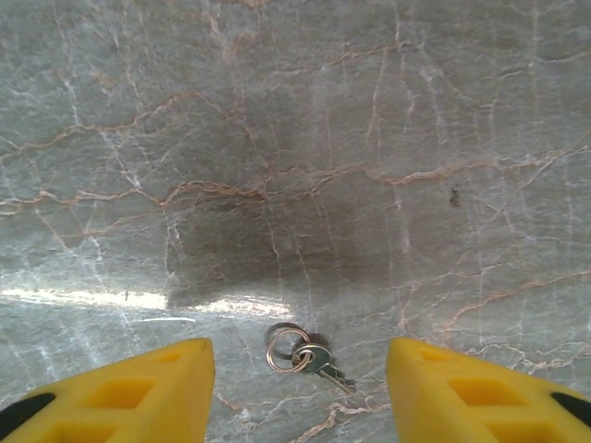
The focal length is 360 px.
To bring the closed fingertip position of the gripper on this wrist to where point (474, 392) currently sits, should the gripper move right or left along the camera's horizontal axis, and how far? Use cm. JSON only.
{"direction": "right", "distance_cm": 3.5}

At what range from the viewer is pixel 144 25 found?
9.7 centimetres

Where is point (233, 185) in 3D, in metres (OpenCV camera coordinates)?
(-0.020, -0.010, 0.111)

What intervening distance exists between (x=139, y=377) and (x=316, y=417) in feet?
0.285

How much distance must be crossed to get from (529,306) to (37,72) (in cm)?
18.1

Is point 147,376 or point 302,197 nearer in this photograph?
point 147,376

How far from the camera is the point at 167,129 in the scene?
0.343 feet

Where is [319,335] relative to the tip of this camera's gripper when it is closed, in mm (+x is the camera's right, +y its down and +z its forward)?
(7, 6, 35)

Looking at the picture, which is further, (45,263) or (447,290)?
(447,290)

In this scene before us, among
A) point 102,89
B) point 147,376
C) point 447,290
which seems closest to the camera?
point 147,376

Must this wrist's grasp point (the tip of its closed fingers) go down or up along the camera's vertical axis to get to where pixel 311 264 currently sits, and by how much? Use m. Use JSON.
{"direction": "up", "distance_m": 0.020}

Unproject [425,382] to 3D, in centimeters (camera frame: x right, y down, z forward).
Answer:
(2.4, 3.1, 6.8)

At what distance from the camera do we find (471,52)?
112 mm

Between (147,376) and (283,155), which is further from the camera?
(283,155)

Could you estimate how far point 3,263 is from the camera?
10.7 cm

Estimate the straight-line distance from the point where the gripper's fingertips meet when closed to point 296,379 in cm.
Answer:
4.4

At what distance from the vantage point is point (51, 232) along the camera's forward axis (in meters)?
0.106

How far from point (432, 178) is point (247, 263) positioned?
0.068m

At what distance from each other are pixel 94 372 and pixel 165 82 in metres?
0.076

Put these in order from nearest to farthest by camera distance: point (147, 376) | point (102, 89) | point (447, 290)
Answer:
point (147, 376) < point (102, 89) < point (447, 290)

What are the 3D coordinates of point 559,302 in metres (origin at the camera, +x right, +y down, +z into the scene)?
(0.102, 0.033, 0.140)

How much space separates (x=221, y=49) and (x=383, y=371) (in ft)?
0.405

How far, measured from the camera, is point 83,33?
0.096 m

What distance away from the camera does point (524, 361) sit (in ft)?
0.475

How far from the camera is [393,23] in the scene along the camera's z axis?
0.351 feet

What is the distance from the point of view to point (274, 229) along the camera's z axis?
0.117 metres

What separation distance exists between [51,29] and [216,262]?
0.078 metres
